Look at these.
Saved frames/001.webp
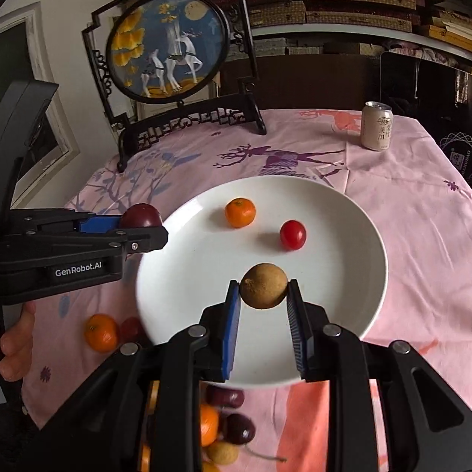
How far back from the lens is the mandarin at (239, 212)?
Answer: 27.1 centimetres
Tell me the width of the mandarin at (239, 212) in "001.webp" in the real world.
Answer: 3.7 centimetres
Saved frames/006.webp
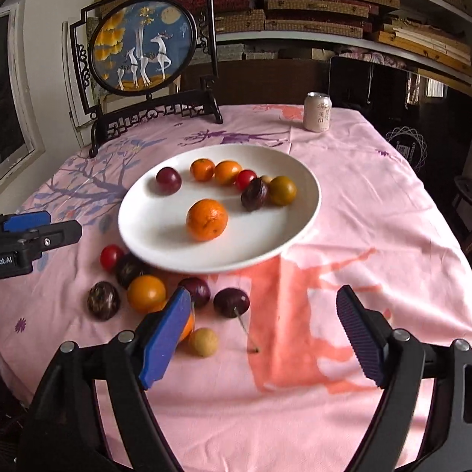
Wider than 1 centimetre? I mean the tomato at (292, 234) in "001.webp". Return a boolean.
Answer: true
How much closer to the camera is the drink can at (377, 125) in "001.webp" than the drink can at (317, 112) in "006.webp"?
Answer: 10.6 centimetres
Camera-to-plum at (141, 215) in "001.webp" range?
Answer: 16.2 centimetres
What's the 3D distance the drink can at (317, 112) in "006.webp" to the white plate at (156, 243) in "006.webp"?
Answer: 44.1 centimetres
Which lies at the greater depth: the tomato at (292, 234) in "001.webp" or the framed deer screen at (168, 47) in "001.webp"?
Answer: the framed deer screen
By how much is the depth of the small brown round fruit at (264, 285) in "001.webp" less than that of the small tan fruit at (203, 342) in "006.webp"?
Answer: 4.3 centimetres
